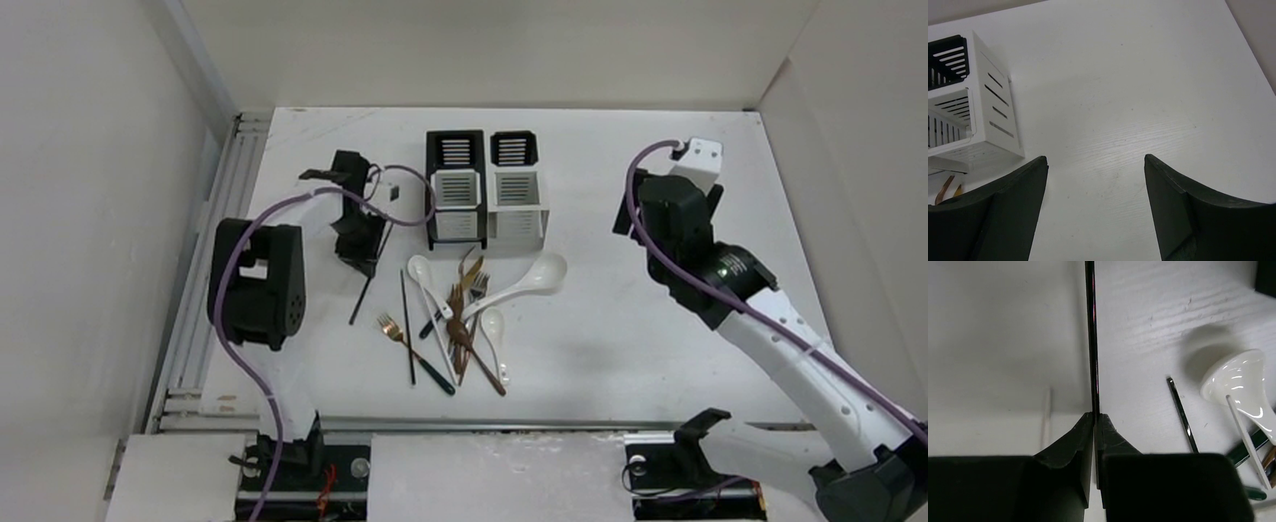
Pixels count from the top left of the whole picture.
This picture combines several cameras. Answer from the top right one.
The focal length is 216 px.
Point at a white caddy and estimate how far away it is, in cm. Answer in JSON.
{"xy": [985, 108], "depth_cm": 30.0}
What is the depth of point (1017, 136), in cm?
41.3
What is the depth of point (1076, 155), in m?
0.40
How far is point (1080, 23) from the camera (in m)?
0.49
